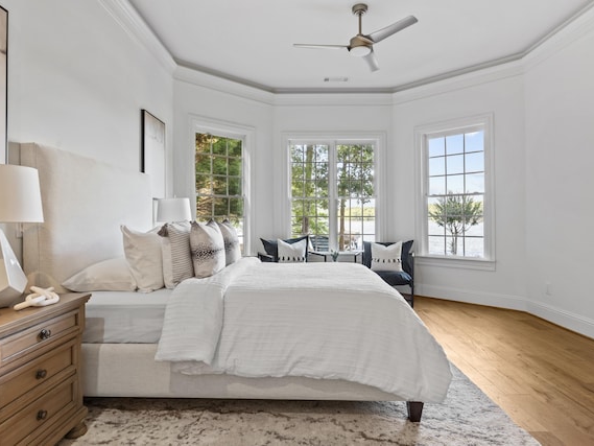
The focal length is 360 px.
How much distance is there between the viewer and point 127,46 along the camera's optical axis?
3.32 metres

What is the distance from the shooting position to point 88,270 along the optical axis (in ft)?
7.22

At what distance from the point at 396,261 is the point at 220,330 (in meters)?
3.29

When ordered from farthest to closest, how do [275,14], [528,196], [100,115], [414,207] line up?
[414,207]
[528,196]
[275,14]
[100,115]

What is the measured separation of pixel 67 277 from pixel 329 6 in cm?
312

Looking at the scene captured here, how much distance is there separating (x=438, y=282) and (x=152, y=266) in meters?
4.06

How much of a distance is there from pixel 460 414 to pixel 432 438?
1.09 feet

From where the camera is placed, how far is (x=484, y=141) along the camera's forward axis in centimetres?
471

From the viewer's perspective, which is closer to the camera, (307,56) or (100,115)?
(100,115)

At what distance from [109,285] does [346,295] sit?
4.70 feet

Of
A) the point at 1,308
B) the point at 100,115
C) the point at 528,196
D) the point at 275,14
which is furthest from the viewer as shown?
the point at 528,196

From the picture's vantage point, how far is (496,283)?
4598 mm

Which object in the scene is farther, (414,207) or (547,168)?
(414,207)

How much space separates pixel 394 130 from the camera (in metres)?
5.41

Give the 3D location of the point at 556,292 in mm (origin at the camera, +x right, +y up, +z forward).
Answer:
(2785, -749, 3869)

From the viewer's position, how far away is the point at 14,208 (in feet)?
4.77

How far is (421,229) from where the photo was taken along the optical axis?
5.19 metres

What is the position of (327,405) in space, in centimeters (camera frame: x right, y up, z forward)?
(18, -107, 212)

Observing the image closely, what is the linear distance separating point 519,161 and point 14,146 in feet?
16.2

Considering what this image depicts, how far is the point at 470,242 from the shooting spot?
191 inches

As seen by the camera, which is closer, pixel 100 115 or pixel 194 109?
pixel 100 115

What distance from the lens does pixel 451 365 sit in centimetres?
273

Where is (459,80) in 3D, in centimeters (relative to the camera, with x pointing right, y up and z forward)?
(218, 190, 483)
